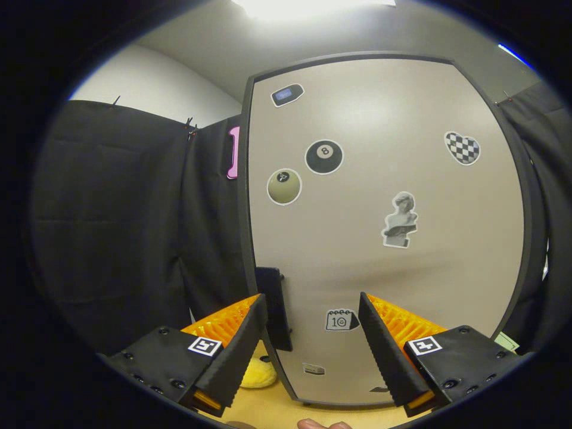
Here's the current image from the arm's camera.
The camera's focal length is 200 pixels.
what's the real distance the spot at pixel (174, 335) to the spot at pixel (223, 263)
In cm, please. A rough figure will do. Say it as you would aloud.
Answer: Eighty-one centimetres
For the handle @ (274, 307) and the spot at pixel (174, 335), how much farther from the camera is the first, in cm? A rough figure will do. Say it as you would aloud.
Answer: Thirteen centimetres
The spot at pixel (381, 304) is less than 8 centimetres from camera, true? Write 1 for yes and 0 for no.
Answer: 0
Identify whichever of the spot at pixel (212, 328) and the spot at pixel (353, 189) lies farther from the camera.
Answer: The spot at pixel (353, 189)
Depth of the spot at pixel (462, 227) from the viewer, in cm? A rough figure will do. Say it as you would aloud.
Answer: Fourteen centimetres
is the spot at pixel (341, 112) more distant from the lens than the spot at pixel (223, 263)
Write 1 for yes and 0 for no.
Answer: 0
